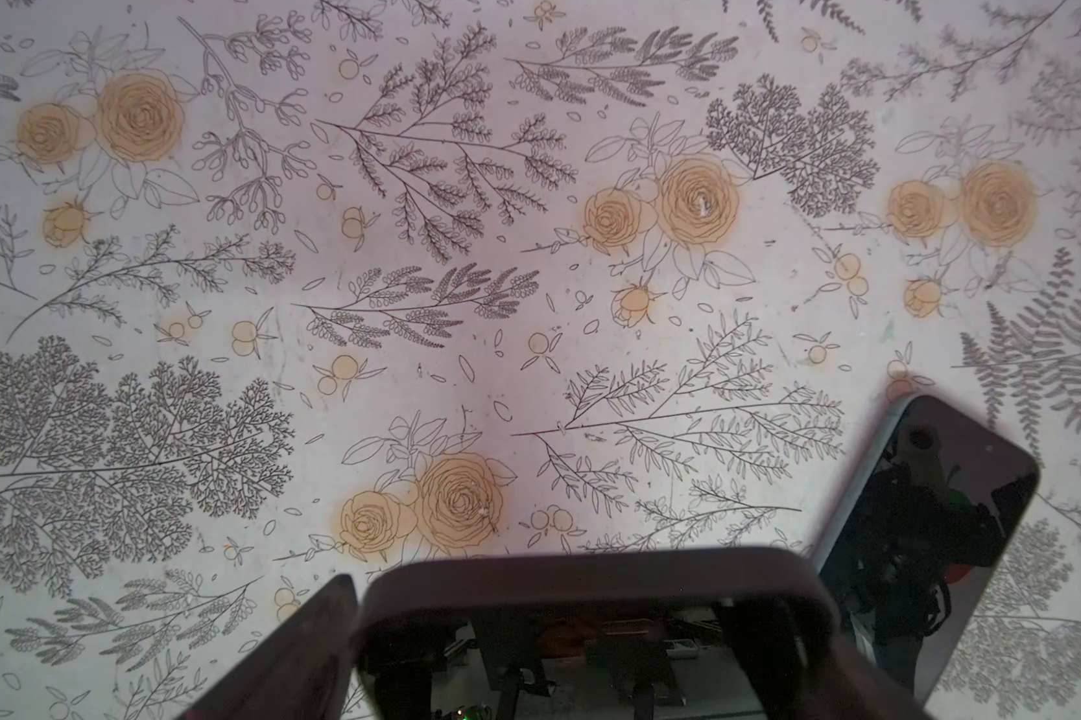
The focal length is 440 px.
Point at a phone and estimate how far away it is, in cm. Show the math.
Position in the image: (945, 483)
Endpoints: (839, 504), (989, 581)
Span in the image = √((989 − 839)² + (581 − 504)²) = 169 px
True span ≈ 7.3 cm
Distance = focal length × true span ÷ span in the image = 440 × 7.3 ÷ 169 = 19.0 cm
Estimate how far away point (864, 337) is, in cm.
20.2
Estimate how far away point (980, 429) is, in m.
0.193
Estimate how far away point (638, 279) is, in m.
0.199
